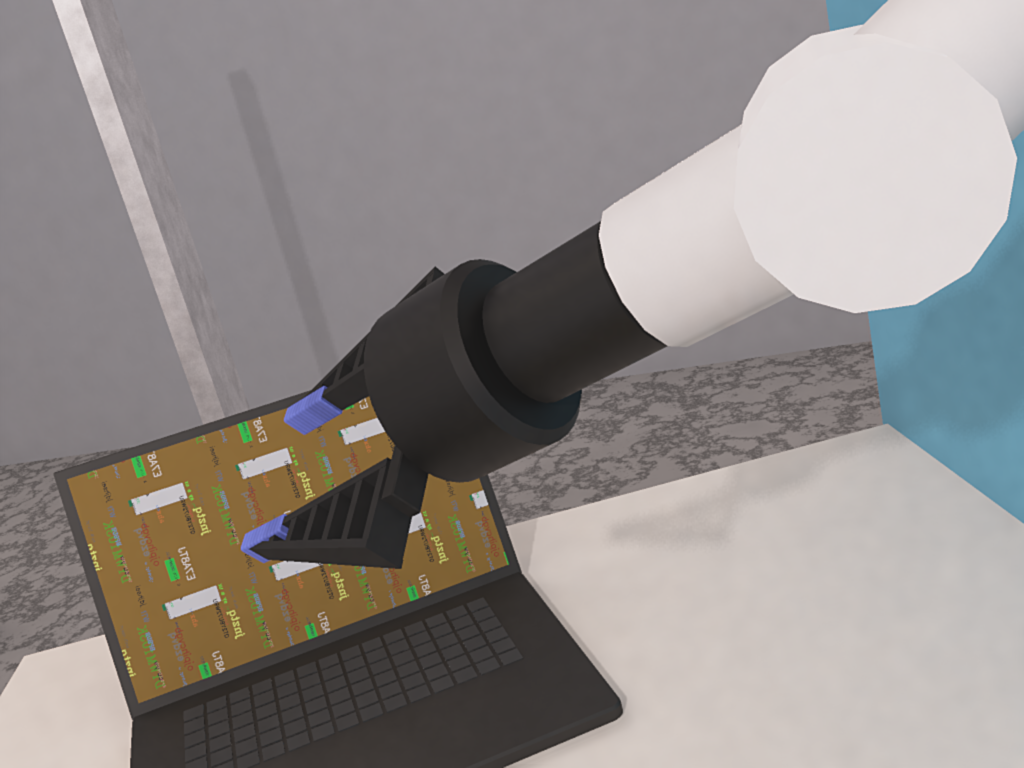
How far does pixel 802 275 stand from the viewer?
264mm

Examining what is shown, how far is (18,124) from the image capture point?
3.769 m

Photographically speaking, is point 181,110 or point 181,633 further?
point 181,110

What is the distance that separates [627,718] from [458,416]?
476mm

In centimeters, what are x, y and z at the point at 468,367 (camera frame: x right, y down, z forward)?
(-1.4, -0.5, 33.3)

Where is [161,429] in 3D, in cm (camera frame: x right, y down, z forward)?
(-135.4, 17.6, 411.2)

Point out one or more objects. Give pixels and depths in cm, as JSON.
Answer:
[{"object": "laptop", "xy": [316, 630], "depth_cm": 91.6}]

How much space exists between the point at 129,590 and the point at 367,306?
286.7cm

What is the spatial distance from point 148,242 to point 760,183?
2000mm

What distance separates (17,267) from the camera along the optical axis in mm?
3990

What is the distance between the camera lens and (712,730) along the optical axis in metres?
0.714

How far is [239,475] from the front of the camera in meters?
0.921

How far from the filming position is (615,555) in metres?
0.968

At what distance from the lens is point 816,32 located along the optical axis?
3.071 m

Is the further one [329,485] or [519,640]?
[329,485]

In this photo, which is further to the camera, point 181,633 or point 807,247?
point 181,633

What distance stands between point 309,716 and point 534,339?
0.583m

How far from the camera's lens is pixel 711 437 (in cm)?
295.5
